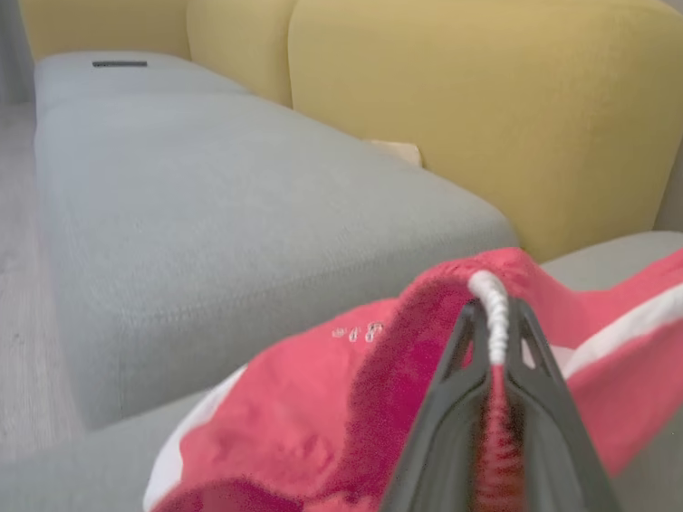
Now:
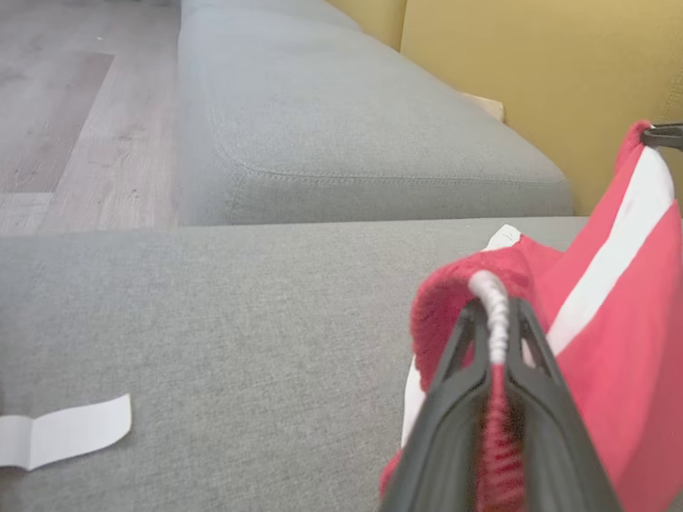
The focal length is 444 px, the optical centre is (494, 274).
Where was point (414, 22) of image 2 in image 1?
[301, 73]
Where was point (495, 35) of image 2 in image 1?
[392, 75]
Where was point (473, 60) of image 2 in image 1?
[374, 104]
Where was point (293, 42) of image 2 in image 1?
[166, 127]
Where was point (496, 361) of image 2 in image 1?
on the gripper
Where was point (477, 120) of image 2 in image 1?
[395, 174]
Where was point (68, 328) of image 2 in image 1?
out of view
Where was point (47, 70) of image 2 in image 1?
out of view
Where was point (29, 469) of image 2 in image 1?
out of view
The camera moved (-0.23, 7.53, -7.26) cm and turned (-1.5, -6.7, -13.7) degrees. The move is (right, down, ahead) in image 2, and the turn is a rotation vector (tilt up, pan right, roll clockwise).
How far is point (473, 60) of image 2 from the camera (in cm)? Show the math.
Match in image 1: (374, 104)
Lens distortion: small
Corrected for the turn = (374, 104) rotated by (1.5, 6.7, 13.7) degrees = (471, 77)
Disparity in y = 77 - 60 = 17 px
Pixels from centre = 77 - 274 = -197 px
Depth = (focal length * move down - pixels from centre * move ahead) / disparity = (444 * 7.53 - (-197) * (-7.26)) / 17 = (3343.32 - 1430.22) / 17 = 1913.1 / 17 = 112.5 cm
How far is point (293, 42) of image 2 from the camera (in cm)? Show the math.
Match in image 1: (166, 127)
Lens distortion: too large to triangulate
Estimated depth: about 92.0 cm
